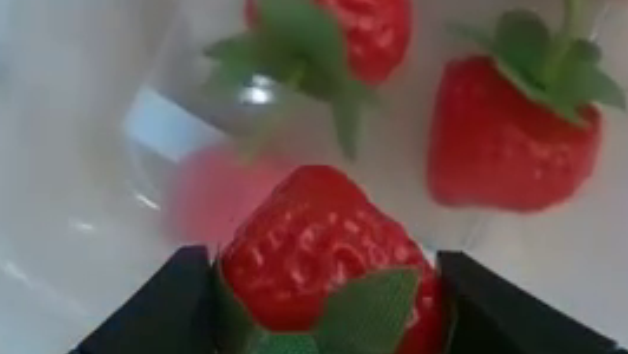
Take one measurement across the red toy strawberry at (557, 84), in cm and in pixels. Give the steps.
Actual size ≈ 3.2 cm
Opposite edges: (445, 74), (622, 91)
Apparent size = √((622 - 445)² + (91 - 74)²) = 178 px
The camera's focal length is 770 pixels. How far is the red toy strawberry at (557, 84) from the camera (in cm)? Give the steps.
Distance = focal length · actual size / apparent size = 770 · 3.2 / 178 = 13.8 cm
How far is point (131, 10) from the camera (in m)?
0.17
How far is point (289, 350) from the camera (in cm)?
9.3
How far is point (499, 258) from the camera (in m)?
0.17
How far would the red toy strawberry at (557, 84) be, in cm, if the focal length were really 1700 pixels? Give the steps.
Distance = focal length · actual size / apparent size = 1700 · 3.2 / 178 = 30.6 cm
